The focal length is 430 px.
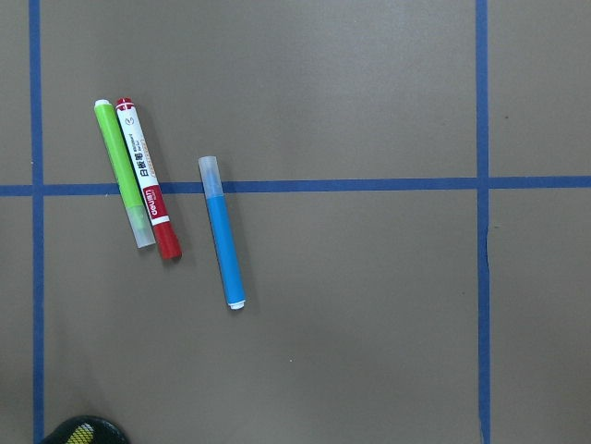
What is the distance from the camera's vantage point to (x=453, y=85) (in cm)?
37.1

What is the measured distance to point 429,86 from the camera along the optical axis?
37.2 cm

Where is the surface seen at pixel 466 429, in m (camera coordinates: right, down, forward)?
(0.149, 0.182, 0.370)

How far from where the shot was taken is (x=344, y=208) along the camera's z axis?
374 mm

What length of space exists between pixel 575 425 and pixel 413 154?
27.4 centimetres

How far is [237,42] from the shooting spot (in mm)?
377

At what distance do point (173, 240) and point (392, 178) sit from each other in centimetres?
19.9

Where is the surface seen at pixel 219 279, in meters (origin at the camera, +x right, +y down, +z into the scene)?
(-0.068, 0.052, 0.377)

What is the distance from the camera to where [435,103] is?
1.219 ft

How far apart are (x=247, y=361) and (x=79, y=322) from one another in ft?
0.504

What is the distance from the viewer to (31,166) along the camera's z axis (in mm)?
383

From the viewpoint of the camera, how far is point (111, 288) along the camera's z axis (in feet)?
1.247

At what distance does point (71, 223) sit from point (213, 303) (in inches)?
5.79

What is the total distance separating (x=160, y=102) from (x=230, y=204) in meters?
0.111

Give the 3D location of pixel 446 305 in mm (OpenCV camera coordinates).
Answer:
(131, 74, 371)

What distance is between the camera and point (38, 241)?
1.254 ft

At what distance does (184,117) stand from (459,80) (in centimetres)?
24.4

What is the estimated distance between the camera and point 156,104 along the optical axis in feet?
1.248
